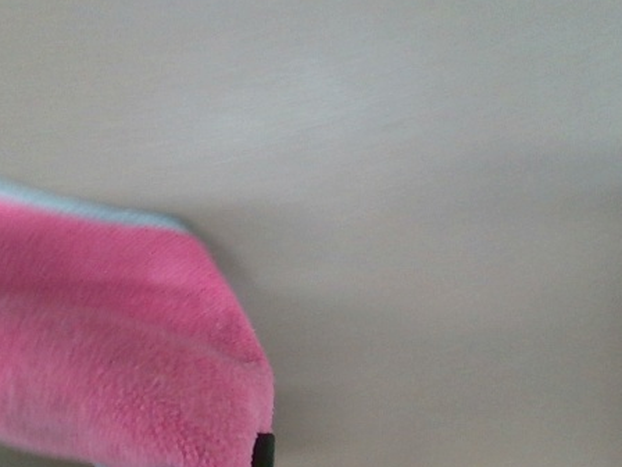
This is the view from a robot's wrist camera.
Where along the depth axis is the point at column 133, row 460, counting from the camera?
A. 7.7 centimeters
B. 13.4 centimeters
B.
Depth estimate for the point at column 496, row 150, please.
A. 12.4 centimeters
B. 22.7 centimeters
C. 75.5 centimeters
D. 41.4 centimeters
B.
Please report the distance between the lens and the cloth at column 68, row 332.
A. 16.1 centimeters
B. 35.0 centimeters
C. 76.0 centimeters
A.
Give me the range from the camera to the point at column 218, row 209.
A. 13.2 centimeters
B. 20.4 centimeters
B.
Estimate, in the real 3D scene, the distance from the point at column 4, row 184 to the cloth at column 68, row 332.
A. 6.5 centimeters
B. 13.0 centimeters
A.
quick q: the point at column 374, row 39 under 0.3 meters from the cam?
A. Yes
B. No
A.
